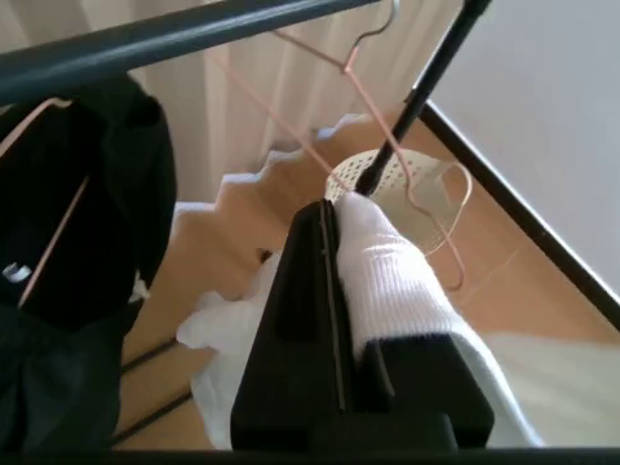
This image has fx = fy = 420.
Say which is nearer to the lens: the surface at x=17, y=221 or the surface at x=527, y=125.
surface at x=17, y=221
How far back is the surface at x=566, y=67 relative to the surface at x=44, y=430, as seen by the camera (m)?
0.92
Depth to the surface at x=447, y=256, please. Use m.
1.60
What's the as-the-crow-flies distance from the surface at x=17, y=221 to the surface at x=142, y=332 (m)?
1.04
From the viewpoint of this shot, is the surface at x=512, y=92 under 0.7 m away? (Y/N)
N.
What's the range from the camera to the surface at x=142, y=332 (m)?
1.31
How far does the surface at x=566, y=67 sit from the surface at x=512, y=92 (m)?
0.20
